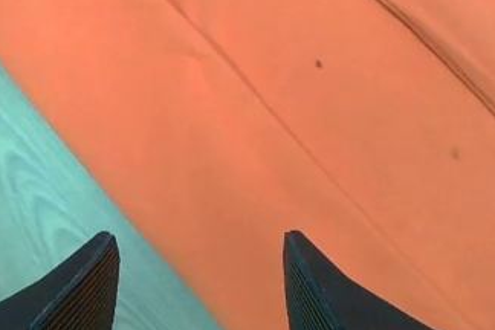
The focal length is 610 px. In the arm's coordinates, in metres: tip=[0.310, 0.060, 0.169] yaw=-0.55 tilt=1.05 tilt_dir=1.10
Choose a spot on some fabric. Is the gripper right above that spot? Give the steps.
Fabric: at (280, 16)
Spot straight below the gripper: (251, 259)
Gap right in the picture: about 0.018 m
Gap up in the picture: about 0.125 m
Picture right, in the arm's axes = (cos(yaw), sin(yaw)) = (cos(-0.55), sin(-0.55)) = (0.853, -0.523)
Picture up, in the arm's axes = (-sin(yaw), cos(yaw)) = (0.523, 0.853)
Move = gap right * picture right + gap up * picture up = 0.018 * (0.853, -0.523) + 0.125 * (0.523, 0.853) = (0.081, 0.097) m
Target = tip + move = (0.310, 0.060) + (0.081, 0.097) = (0.391, 0.157) m
Length of the move = sqrt(0.081^2 + 0.097^2) = 0.126 m
Lined up (within 0.02 m)? 0.126 >= 0.02, so no
